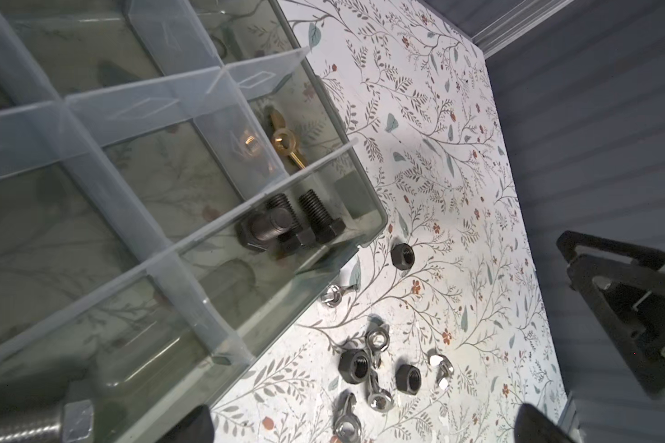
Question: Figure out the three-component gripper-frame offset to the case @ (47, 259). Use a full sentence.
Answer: The fingertips will meet the case @ (47, 259) after a gripper-frame move of 5.8 inches to the left, 0.8 inches up and 2.4 inches forward.

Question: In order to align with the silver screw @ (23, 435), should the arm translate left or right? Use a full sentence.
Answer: To bring the tool in line with the silver screw @ (23, 435), nudge it left.

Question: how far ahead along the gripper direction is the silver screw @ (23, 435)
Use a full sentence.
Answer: In the gripper's forward direction, the gap from the tips to the silver screw @ (23, 435) measures 0.4 inches.

